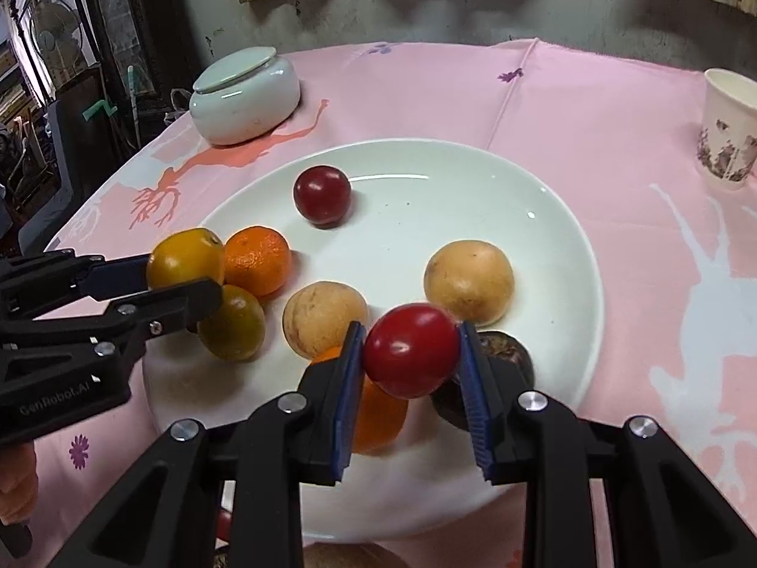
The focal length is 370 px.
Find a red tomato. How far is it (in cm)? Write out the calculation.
Position in the image: (410, 352)
Opposite edges: (377, 384), (448, 314)
Span in the image = sqrt((448 - 377)^2 + (384 - 314)^2) = 100 px
True span: about 3.1 cm
Depth = focal length * true span / span in the image = 370 * 3.1 / 100 = 11.5 cm
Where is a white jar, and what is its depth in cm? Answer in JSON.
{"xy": [249, 89], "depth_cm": 34.7}
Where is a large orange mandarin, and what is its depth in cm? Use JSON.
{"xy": [255, 254], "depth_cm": 19.8}
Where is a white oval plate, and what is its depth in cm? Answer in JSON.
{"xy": [423, 196], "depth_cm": 25.7}
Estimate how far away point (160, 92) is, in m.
1.087
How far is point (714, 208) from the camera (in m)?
0.211
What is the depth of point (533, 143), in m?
0.289
